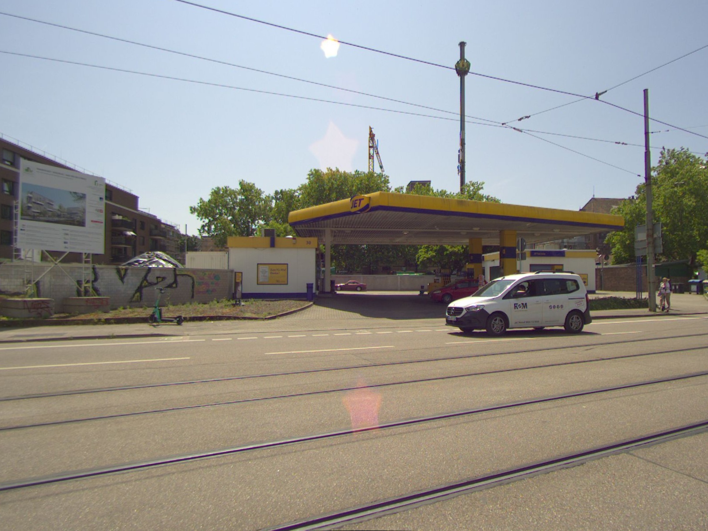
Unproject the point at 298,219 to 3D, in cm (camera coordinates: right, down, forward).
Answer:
(-344, -271, 2708)

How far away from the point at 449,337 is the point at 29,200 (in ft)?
50.1

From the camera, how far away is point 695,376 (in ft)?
22.0

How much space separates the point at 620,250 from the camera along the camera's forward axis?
56376 millimetres

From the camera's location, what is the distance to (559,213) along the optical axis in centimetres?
2591

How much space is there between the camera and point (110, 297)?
19.4 m

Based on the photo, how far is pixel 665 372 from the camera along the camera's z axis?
276 inches

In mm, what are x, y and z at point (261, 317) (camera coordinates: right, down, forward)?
(-3589, 1941, 16969)

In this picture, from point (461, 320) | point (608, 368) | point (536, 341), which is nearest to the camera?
point (608, 368)

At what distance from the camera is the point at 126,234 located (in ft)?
253

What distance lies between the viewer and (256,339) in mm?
11345

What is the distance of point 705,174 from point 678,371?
5897cm

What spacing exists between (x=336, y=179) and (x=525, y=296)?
5621 cm

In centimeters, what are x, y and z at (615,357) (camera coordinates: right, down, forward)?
(514, 174, 842)

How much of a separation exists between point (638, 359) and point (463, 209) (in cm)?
1591

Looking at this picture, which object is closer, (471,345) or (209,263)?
(471,345)

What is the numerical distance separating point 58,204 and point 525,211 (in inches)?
888

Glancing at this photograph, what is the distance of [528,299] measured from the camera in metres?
12.6

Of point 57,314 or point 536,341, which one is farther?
point 57,314

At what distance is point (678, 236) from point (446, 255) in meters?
29.4

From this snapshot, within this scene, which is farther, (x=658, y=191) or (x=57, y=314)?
(x=658, y=191)

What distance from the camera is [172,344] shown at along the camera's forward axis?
10.4m

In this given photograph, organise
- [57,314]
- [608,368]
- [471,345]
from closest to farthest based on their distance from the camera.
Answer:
[608,368]
[471,345]
[57,314]
